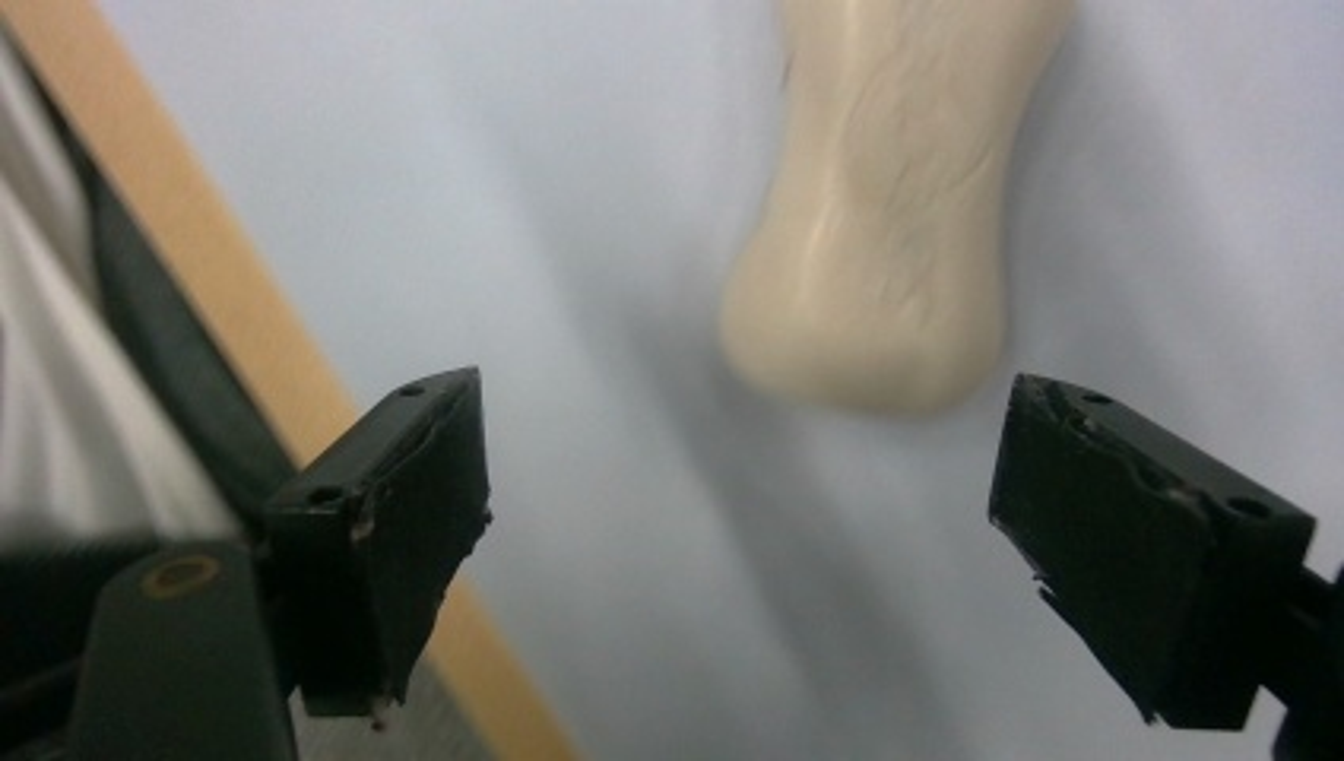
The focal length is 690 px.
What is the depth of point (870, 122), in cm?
11.2
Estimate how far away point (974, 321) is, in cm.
11.8
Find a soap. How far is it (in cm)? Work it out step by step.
Location: (889, 207)
Edges: (776, 169), (1003, 214)
Size in pixels = √((1003 - 776)² + (214 - 169)²) = 231 px
True size ≈ 4.0 cm
Depth = focal length × true size / size in pixels = 690 × 4.0 / 231 = 11.9 cm
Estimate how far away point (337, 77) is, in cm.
14.9
